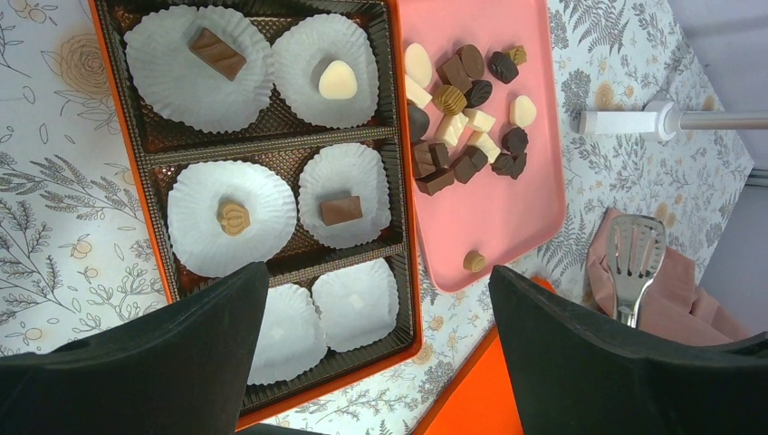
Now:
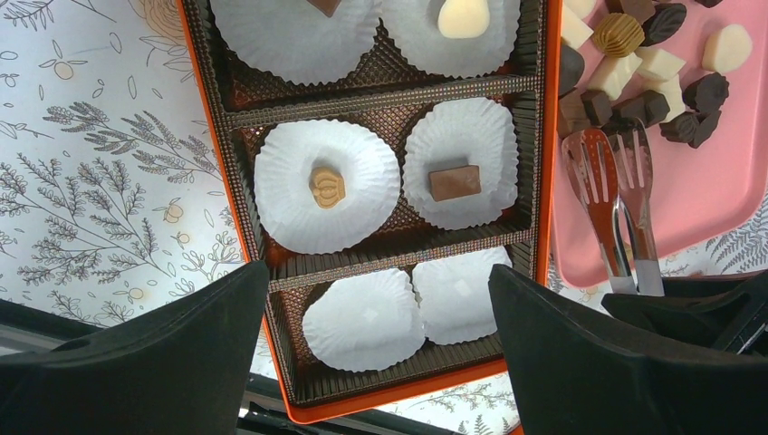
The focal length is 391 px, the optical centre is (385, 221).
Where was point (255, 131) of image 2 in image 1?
[167, 172]
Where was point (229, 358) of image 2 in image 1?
on the gripper
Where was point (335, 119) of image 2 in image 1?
[239, 160]
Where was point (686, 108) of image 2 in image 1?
[503, 151]
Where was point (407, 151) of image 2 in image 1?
[300, 186]
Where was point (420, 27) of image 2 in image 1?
[305, 90]
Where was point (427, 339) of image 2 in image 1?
[329, 348]
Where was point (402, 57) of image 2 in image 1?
[292, 112]
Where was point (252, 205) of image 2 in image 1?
[166, 235]
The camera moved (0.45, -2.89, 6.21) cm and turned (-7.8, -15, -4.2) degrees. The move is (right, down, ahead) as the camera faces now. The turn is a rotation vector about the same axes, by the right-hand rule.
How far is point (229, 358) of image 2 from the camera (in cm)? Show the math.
Same point in image 1: it moves with the camera, so can't triangulate
Depth by eye: about 11.1 cm
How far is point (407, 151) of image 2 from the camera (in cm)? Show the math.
Same point in image 1: (300, 186)
Lens distortion: small
Without the rotation = (300, 186) rotated by (7.8, 15, 4.2) degrees = (408, 130)
Disparity in y = 130 - 151 = -21 px
Pixels from centre = 130 - 221 = -91 px
Depth = (focal length * move down - pixels from centre * move ahead) / disparity = (391 * (-2.89) - (-91) * 6.21) / (-21) = (-1129.99 - (-565.11)) / (-21) = -564.88 / (-21) = 26.9 cm
